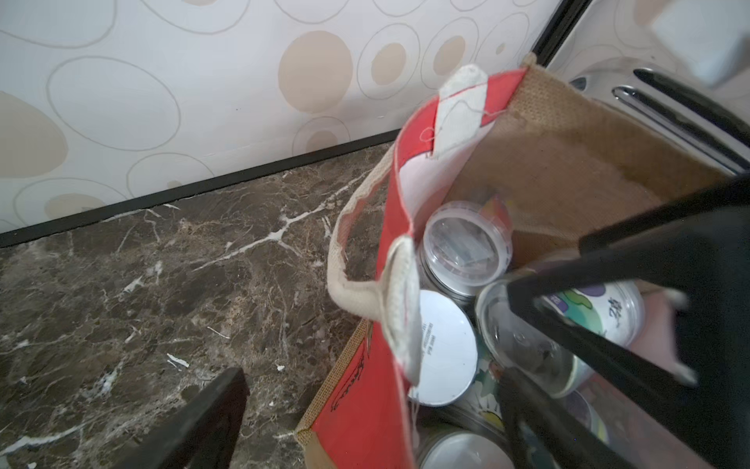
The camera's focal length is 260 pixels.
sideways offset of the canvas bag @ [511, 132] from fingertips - right 0.097 m
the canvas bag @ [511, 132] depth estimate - 0.183 m
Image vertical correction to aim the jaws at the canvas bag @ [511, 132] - up
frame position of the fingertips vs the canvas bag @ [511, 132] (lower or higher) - lower
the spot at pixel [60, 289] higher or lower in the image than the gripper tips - higher
